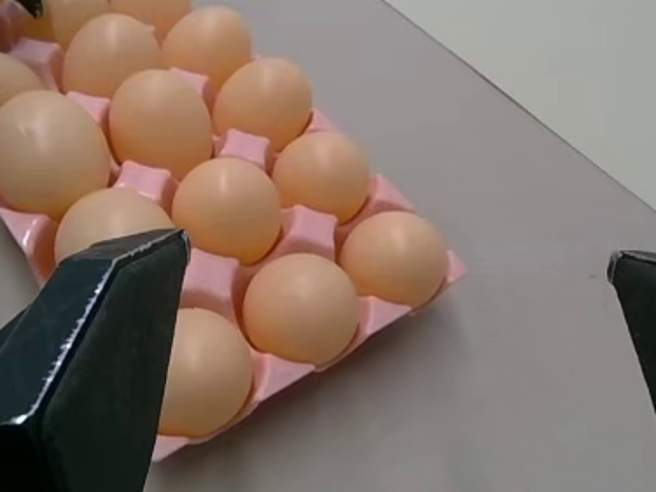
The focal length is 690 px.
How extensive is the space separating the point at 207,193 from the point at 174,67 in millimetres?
96

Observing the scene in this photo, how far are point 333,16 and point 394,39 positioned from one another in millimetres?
42

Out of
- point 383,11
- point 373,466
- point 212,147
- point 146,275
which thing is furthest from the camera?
point 383,11

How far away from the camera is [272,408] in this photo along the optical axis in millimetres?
242

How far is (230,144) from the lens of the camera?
0.929 feet

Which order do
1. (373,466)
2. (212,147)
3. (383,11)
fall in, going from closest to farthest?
(373,466), (212,147), (383,11)

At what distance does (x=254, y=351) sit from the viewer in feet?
0.759

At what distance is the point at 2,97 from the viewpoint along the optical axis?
0.263 meters

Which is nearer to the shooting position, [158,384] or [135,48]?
[158,384]

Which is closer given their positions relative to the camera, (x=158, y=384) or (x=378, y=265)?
(x=158, y=384)

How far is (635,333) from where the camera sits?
0.094 meters

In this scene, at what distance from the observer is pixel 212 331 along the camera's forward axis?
21.3cm

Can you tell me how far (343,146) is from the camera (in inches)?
10.98

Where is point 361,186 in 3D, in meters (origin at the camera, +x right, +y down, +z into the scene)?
(0.014, -0.024, 0.278)

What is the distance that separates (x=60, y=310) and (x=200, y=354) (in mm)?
141

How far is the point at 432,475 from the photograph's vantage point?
0.232m

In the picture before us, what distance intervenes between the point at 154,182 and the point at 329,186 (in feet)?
0.216

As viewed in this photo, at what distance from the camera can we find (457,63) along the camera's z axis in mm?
425

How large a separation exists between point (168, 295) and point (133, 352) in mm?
18

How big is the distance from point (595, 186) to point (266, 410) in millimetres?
223

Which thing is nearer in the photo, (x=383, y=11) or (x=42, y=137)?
(x=42, y=137)

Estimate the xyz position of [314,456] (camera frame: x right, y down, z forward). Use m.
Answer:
(-0.004, 0.069, 0.231)

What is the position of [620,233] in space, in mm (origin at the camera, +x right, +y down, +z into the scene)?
(146, -6, 340)
